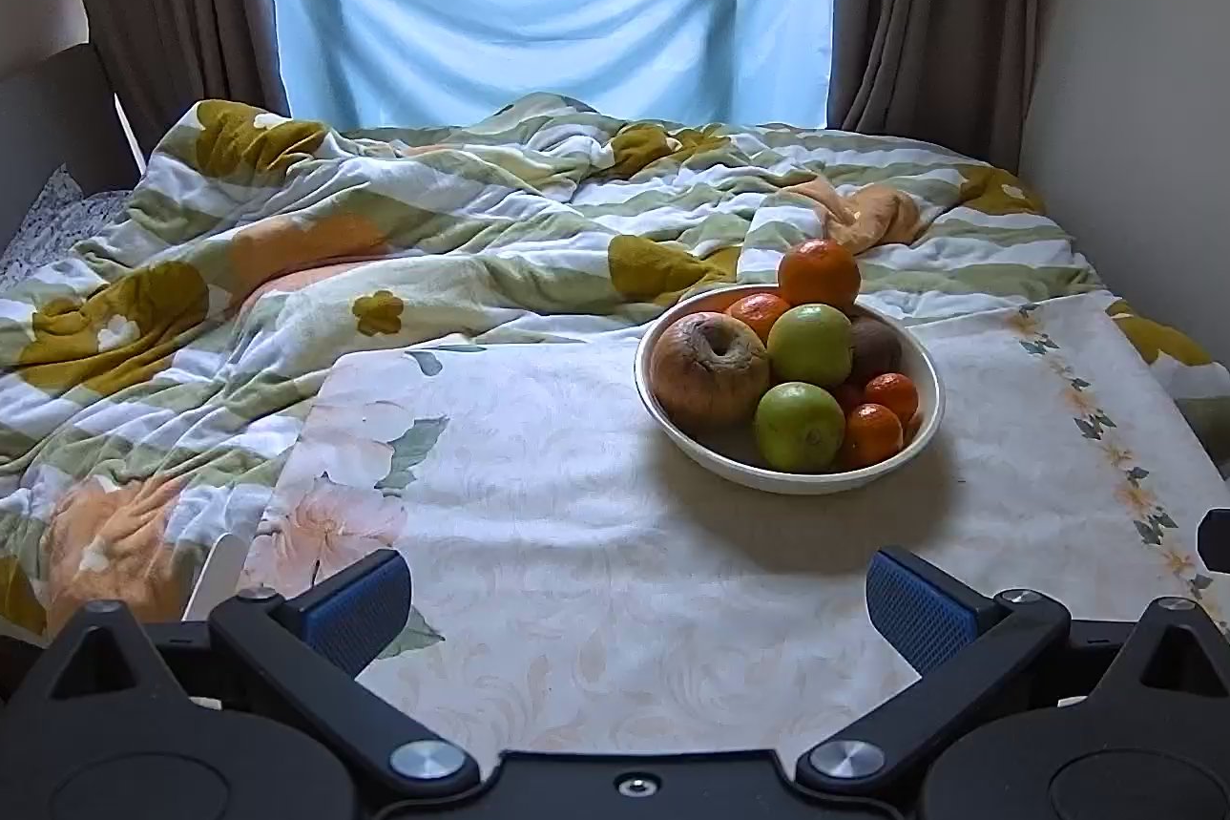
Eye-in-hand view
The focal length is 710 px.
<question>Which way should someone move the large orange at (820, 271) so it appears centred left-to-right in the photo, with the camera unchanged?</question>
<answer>Left.</answer>
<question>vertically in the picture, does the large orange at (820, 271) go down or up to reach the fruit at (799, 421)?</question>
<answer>Down.</answer>
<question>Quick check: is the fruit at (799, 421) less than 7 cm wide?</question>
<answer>Yes.</answer>
